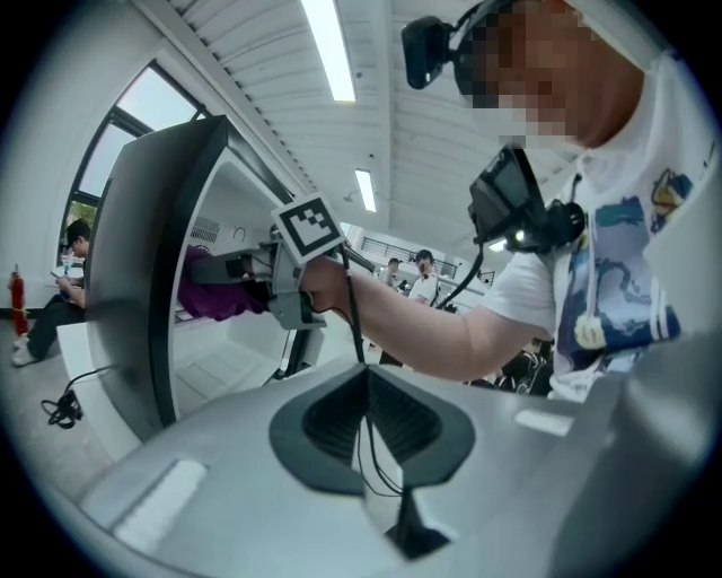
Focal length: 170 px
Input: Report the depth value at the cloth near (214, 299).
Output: 15.4 cm
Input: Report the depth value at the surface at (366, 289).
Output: 22.5 cm
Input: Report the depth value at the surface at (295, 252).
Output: 16.1 cm
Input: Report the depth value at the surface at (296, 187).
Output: 315.1 cm
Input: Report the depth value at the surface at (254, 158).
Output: 13.5 cm
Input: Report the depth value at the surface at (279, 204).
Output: 21.9 cm
